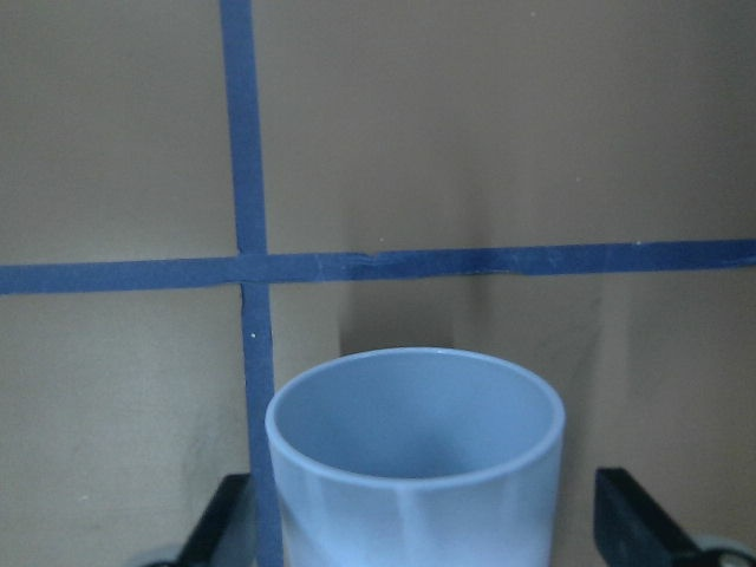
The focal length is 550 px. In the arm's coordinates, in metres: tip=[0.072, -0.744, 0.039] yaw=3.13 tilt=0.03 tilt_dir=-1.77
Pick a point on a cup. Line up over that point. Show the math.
Cup: pixel (416, 455)
Going straight down, the gripper lands at: (416, 451)
Gap right in the image ≈ 0.000 m
Gap up in the image ≈ -0.002 m
Image right, in the arm's axes = (cos(yaw), sin(yaw)) = (cos(3.13), sin(3.13)) = (-1.000, 0.012)
Image up, in the arm's axes = (-sin(yaw), cos(yaw)) = (-0.012, -1.000)
Move = gap right · image right + gap up · image up = 0.000 · (-1.000, 0.012) + (-0.002) · (-0.012, -1.000) = (0.000, 0.002) m
Goal = tip + move = (0.072, -0.744) + (0.000, 0.002) = (0.072, -0.742) m
Length of the move = √(0.000² + 0.002²) = 0.002 m
Lined up already (within 0.02 m)? 0.002 < 0.02, so yes
